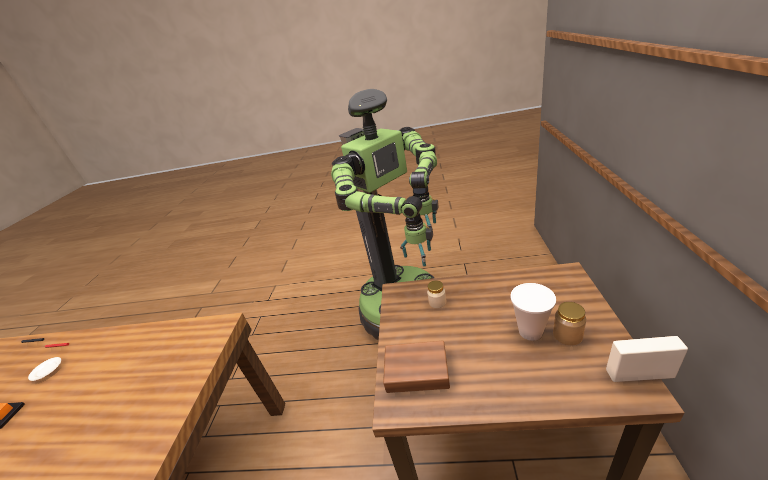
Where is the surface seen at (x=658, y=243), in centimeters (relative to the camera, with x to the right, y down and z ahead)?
(109.7, 1.4, 138.0)

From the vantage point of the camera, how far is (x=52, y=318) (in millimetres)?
3168

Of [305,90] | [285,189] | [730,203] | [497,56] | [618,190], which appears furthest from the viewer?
[305,90]

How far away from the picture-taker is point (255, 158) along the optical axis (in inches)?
248.93

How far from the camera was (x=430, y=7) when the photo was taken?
5.146m

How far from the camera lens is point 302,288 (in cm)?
285.9

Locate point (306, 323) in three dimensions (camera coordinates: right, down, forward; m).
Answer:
(-0.562, 0.606, 2.508)

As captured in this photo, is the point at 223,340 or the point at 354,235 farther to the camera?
the point at 354,235

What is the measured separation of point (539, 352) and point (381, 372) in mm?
564

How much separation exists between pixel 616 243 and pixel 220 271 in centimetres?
316.7

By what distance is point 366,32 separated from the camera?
5359 millimetres

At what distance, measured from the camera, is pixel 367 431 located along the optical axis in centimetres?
177.2

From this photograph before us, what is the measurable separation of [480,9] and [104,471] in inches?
245.72

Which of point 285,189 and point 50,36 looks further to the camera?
point 50,36

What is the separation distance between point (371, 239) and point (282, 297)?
3.761 ft

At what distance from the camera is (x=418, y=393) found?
1.167 metres

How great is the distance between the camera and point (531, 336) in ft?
4.066

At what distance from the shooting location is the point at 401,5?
5148mm

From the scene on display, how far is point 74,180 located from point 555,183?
8.547 m

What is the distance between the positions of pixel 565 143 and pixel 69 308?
4393 mm

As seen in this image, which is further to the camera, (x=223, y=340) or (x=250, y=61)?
(x=250, y=61)

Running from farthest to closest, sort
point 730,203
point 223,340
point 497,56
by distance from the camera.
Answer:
1. point 497,56
2. point 223,340
3. point 730,203

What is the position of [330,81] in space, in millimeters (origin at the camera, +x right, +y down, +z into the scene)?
(-893, -2647, 5771)
